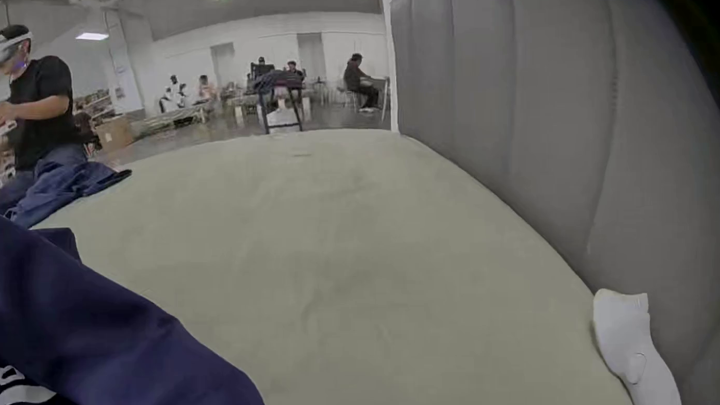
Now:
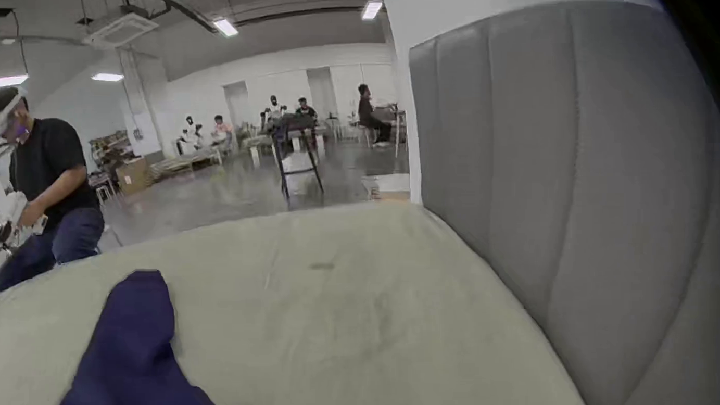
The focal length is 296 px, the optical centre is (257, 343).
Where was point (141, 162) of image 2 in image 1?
[122, 120]
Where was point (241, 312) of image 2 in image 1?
[223, 184]
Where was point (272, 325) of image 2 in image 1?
[251, 188]
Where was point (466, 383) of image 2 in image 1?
[437, 221]
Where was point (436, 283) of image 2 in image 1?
[406, 170]
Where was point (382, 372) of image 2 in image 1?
[356, 209]
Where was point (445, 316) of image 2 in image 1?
[415, 186]
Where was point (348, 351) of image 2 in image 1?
[323, 198]
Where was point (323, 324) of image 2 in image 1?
[300, 186]
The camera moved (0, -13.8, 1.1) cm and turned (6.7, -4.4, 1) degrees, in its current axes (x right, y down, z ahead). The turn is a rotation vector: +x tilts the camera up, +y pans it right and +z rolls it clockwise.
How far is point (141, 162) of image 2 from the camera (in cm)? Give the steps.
Same point in image 1: (122, 120)
Lens distortion: too large to triangulate
Estimated depth ≈ 612.2 cm
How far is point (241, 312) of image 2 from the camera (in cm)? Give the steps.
Same point in image 1: (223, 184)
Lens distortion: too large to triangulate
Estimated depth ≈ 39.9 cm
